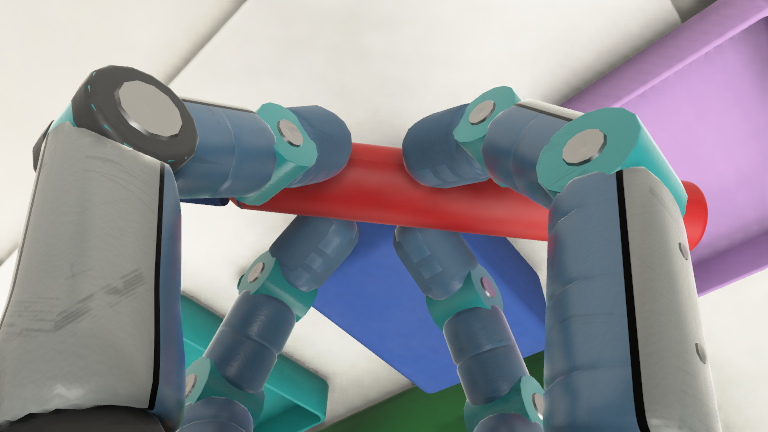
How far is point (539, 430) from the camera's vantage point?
106mm

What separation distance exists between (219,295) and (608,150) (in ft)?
0.929

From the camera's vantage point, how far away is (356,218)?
12.0 cm

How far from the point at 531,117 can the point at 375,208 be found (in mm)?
43

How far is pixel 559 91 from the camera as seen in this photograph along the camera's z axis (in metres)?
0.224

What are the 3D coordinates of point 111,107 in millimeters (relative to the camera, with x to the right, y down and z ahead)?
(-32, -13, 63)

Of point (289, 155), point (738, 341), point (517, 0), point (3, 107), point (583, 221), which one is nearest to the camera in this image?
point (583, 221)

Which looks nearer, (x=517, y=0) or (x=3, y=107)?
(x=517, y=0)

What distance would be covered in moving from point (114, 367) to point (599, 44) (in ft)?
0.700

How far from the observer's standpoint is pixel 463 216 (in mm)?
117

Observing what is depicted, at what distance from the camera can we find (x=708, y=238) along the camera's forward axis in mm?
271

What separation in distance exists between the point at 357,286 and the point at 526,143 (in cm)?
16.1

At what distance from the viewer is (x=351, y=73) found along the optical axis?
221 mm

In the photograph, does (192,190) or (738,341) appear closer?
(192,190)

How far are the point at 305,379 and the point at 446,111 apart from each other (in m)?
0.284

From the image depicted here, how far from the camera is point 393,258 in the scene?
22.1 cm

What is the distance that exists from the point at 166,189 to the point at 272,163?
2.6cm

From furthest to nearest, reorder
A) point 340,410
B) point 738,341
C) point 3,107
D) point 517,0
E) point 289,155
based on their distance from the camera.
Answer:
1. point 340,410
2. point 738,341
3. point 3,107
4. point 517,0
5. point 289,155

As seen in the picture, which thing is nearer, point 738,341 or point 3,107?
point 3,107

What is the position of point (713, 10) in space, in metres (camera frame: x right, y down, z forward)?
(0.120, -0.075, 0.193)

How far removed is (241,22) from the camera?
0.683ft

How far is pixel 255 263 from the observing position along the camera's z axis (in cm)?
12.8

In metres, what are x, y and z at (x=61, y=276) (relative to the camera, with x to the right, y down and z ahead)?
(-0.030, 0.006, 0.050)
